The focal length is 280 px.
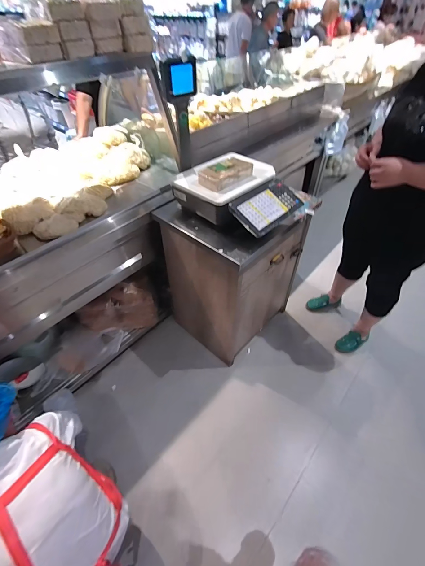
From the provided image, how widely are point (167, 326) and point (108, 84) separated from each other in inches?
53.20

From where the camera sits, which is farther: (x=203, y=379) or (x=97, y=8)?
(x=203, y=379)

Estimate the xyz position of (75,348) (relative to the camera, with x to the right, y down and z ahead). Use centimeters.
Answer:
(-72.5, 34.5, 145.7)

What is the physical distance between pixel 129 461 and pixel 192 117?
1.751m

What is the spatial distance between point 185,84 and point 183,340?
1208 millimetres

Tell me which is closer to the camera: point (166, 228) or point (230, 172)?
point (230, 172)

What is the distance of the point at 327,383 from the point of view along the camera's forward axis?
1457 mm

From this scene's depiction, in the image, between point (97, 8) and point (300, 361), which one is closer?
point (97, 8)

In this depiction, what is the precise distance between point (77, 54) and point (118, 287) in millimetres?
929

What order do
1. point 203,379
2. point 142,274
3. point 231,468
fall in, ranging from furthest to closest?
point 203,379, point 142,274, point 231,468

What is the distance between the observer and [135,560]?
1.009 meters

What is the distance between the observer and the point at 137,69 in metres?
1.141

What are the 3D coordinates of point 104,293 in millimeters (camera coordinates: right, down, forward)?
(-519, 51, 1326)

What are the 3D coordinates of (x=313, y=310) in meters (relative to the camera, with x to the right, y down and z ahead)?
(0.669, 0.179, 1.821)

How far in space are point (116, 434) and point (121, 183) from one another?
1.249 metres

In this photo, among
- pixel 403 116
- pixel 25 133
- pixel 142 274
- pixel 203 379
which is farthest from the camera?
pixel 25 133

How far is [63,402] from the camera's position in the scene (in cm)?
131.2

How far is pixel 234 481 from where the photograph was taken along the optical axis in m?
1.173

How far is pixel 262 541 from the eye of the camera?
41.27 inches

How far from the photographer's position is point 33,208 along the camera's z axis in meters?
1.118

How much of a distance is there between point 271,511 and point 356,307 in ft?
3.572

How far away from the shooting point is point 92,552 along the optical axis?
777mm

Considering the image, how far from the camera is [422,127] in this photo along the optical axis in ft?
2.834
